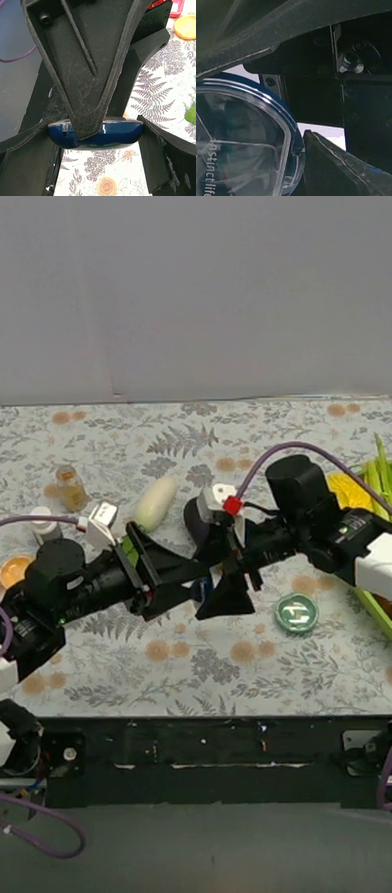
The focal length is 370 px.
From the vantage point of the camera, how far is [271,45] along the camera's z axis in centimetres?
13.0

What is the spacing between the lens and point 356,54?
0.186m

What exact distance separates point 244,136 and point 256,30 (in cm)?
4.3

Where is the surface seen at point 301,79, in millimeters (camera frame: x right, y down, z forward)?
(3, -10, 200)

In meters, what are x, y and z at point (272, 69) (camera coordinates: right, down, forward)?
(-0.011, -0.015, 0.191)

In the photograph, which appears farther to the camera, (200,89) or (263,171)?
(263,171)

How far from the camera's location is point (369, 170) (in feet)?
0.350

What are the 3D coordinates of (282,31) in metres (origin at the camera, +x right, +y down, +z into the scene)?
(-0.004, -0.023, 0.130)

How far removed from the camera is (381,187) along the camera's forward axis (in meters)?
0.094

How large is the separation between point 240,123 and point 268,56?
2.25 inches

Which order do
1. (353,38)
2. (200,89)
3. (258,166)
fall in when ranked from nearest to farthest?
(200,89) → (258,166) → (353,38)

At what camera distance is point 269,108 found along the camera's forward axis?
0.140 metres

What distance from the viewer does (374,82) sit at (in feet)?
0.586

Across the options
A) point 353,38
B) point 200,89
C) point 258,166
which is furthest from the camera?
point 353,38

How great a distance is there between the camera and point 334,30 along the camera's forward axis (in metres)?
0.172

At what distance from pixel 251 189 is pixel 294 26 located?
0.228 feet

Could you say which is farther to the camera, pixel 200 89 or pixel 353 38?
pixel 353 38

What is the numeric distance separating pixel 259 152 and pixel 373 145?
0.070 meters

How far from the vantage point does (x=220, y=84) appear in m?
0.131

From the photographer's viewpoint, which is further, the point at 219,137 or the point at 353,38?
the point at 353,38

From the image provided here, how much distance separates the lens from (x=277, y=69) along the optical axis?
190mm

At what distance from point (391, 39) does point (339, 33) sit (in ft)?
0.075

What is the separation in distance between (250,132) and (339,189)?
0.048 metres
